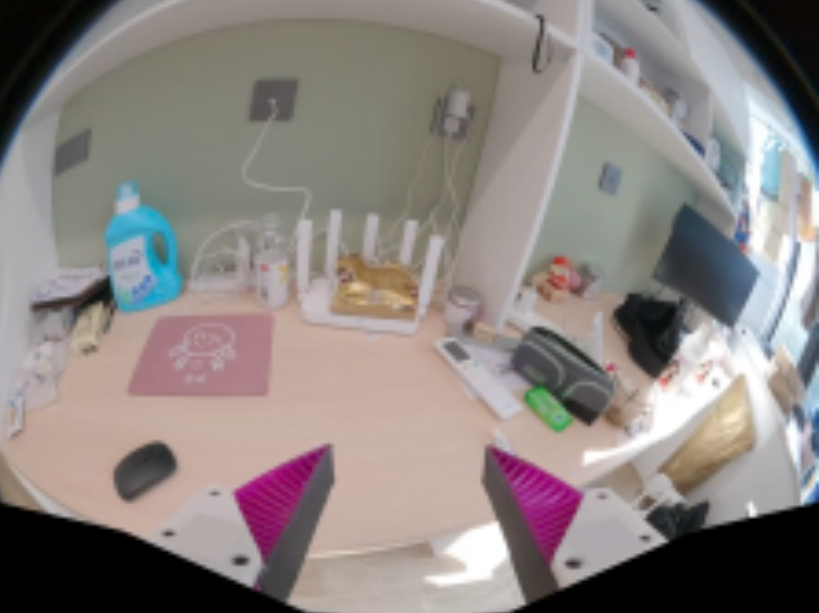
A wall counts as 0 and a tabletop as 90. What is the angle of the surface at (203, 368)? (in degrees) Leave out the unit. 90
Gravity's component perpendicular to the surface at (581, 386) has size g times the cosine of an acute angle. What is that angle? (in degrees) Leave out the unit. 83
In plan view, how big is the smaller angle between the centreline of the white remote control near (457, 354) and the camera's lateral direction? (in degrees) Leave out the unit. 56
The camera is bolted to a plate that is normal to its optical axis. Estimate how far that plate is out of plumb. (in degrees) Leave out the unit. 31
